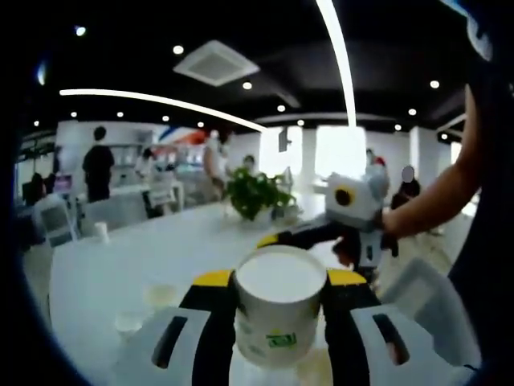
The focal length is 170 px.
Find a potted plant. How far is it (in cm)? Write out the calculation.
Location: (255, 196)
Edge pixels: (235, 208), (276, 176)
Size in pixels = sqrt((276 - 235)^2 + (208 - 176)^2) = 52 px
Actual size: about 26.2 cm
Distance from the camera = focal length * actual size / size in pixels = 170 * 26.2 / 52 = 85.7 cm
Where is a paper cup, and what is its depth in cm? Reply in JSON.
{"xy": [270, 341], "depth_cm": 8.6}
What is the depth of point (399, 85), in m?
2.051
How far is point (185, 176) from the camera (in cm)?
284.4
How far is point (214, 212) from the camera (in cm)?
111.8
